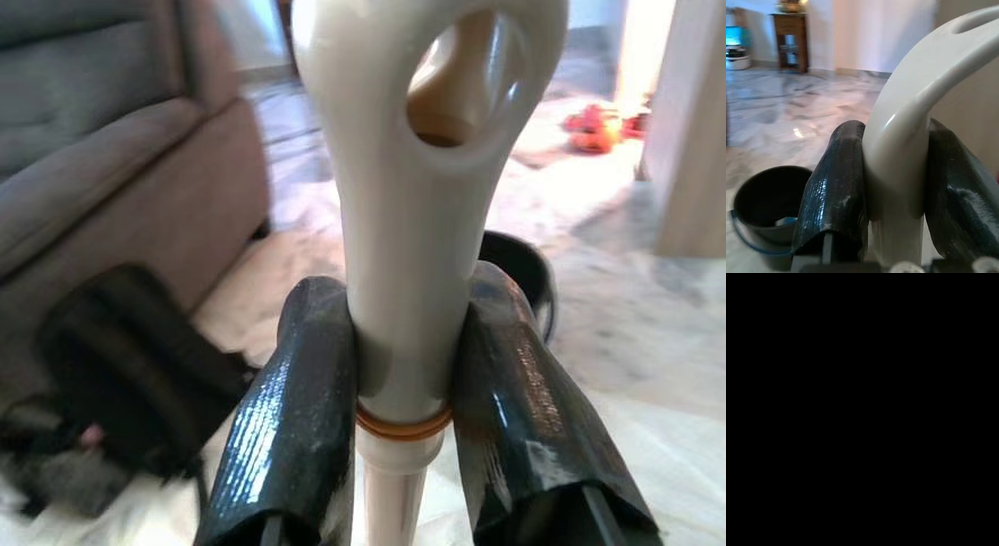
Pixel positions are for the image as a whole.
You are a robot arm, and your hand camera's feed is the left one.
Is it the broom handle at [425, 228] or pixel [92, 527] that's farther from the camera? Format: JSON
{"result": "pixel [92, 527]"}

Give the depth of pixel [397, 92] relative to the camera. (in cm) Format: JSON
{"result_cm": 7.9}

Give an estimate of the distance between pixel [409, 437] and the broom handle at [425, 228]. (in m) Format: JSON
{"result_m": 0.050}

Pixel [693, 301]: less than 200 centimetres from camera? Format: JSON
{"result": true}

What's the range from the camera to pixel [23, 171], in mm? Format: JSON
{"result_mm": 874}

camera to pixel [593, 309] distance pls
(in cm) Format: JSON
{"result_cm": 104.3}

